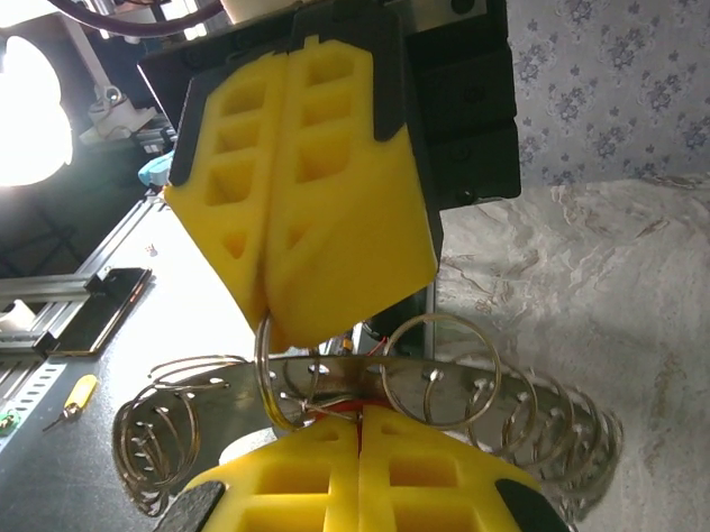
1. Judge whether the table at column 622, row 276 lies more than 100 cm away from the camera. Write 1 for yes and 0 for no.
0
2. Which is closest to the camera between the key at column 79, row 397 and point column 680, row 127?
key at column 79, row 397
3. From the camera, how far is point column 448, row 519? Measure in centimetres.
6.0
4. With point column 494, row 428 as zero, what's the depth of point column 531, row 320? Measure in centimetres.
36.1
5. Can you tell how far point column 639, row 321 is from the camera? Measure in centimetres.
43.6
6. Between point column 577, row 94 and point column 239, row 145, which is nearer the lens?
point column 239, row 145
